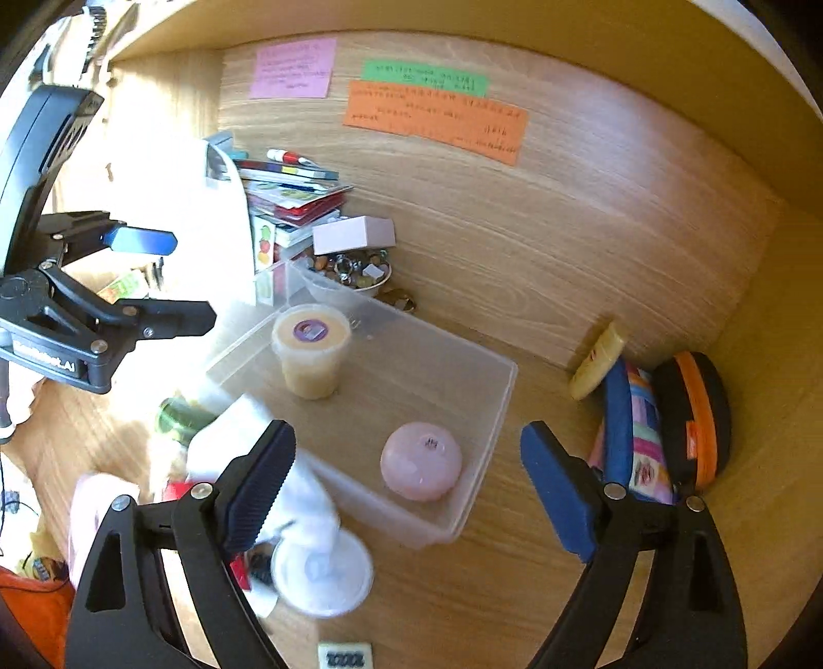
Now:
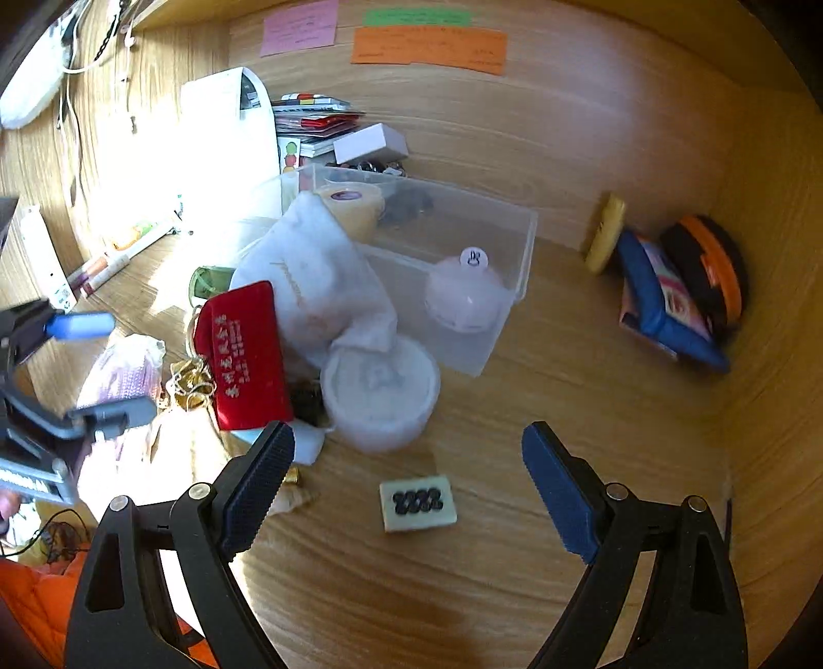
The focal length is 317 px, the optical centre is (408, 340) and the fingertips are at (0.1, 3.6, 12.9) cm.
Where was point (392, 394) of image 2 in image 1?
[331, 585]
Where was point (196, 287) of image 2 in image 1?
[160, 423]
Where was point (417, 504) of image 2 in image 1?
[346, 661]
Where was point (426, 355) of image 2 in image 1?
[364, 552]
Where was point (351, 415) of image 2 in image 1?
[297, 600]
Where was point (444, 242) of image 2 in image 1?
[415, 373]
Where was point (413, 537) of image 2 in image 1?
out of view
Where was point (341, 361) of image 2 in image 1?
[289, 552]
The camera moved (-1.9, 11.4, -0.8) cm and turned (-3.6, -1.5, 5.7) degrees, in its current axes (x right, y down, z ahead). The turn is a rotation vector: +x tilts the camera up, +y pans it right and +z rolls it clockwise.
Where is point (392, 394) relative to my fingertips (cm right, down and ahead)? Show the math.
Match in image 1: (331, 585)
Lens distortion: too large to triangulate
Depth: about 16.0 cm
Right of the camera = (x - centre x) * depth / focal length = (392 - 408) * 16.0 / 317 = -0.8 cm
Down from the camera = (y - centre y) * depth / focal length = (394 - 340) * 16.0 / 317 = 2.7 cm
Offset = (right, down, depth) - fingertips = (-0.8, 2.7, 16.0) - (0.1, 3.6, 12.9) = (-0.9, -0.9, 3.1) cm
If I closed now, would that point be between the fingertips? no
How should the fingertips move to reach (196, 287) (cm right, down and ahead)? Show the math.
Match in image 1: (160, 423)
Lens distortion: too large to triangulate
Depth: about 21.1 cm
Right of the camera: about -17.0 cm
Down from the camera: about -4.2 cm
Offset = (right, down, depth) - fingertips = (-17.0, -4.2, 21.1) - (0.1, 3.6, 12.9) = (-17.1, -7.8, 8.2) cm
If I closed now, would that point be between the fingertips? no
